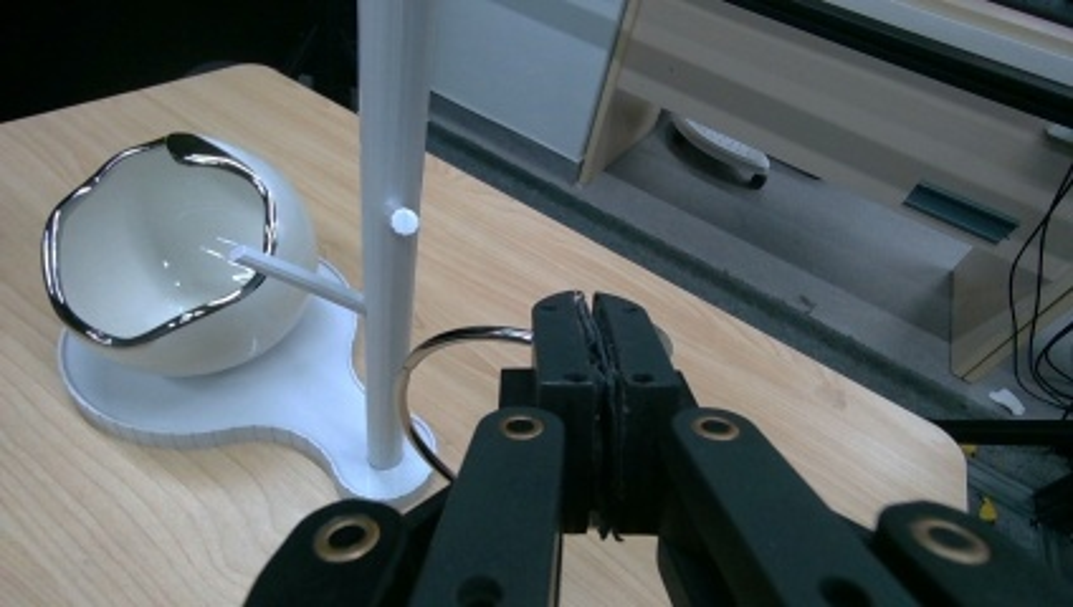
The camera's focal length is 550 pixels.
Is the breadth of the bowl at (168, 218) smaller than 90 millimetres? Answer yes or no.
no
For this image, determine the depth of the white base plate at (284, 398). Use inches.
Looks like 12.6 inches.
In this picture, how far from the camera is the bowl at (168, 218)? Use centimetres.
About 33.0 centimetres from the camera.
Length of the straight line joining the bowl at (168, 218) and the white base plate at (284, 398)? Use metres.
Around 0.131 metres.
